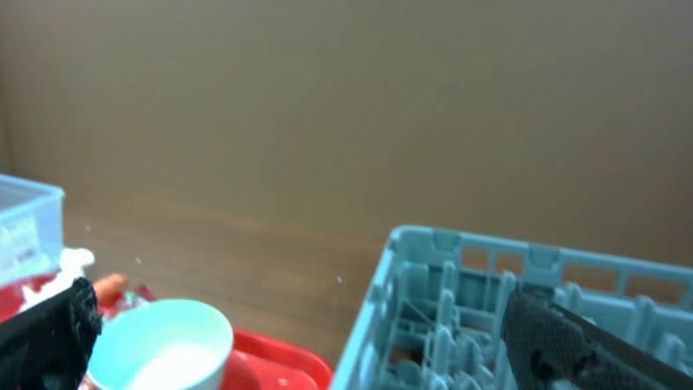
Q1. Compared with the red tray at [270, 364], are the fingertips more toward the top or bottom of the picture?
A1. The fingertips are nearer the top of the picture than the red tray at [270, 364].

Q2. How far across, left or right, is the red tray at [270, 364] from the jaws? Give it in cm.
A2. 2.9 cm left, approximately.

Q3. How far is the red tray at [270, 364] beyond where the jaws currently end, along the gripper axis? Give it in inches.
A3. Approximately 8.2 in.

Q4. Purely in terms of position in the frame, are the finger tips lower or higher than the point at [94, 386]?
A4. The finger tips are higher in the frame.

